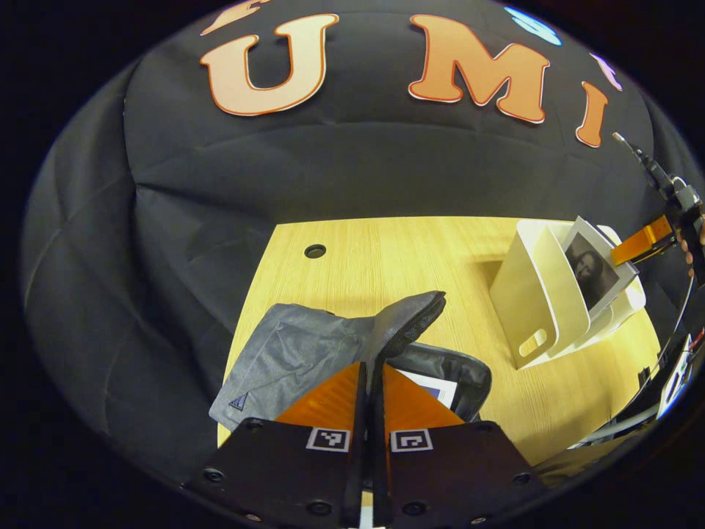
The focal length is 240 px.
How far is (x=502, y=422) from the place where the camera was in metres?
0.254

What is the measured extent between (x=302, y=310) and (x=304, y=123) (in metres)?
0.458

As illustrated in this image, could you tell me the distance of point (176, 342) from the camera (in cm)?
68.0

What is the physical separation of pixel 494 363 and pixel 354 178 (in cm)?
58.0

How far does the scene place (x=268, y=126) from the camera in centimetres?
43.3

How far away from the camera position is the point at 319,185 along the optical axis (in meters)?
0.589

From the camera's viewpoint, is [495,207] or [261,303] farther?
[495,207]

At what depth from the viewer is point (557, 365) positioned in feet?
0.997

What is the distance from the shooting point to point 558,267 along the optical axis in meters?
0.310

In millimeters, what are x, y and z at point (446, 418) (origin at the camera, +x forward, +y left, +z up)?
(73, -38, -74)

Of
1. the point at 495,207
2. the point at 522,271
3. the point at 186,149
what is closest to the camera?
the point at 522,271

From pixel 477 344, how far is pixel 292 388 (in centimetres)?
34.6

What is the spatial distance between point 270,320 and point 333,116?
49.9 centimetres

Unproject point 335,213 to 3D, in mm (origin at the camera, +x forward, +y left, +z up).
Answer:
(674, 52, 170)

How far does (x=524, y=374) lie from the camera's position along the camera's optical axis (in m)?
0.314

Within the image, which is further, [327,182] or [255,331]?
[327,182]

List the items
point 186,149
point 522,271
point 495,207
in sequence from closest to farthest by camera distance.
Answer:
point 522,271, point 186,149, point 495,207

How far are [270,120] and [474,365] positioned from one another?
66.6 centimetres

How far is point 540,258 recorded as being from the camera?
36.6 cm

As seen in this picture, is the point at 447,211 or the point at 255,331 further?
the point at 447,211

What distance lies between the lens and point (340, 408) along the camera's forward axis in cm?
8.7

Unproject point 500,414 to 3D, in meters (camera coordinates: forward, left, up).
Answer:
(0.268, -0.253, -0.299)

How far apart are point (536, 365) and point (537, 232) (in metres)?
0.308
